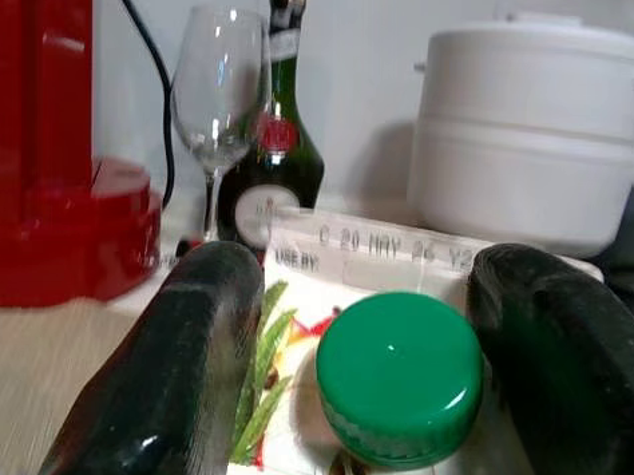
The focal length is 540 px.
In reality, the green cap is twenty-five millimetres wide.
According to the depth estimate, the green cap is eighty-two millimetres from the camera.
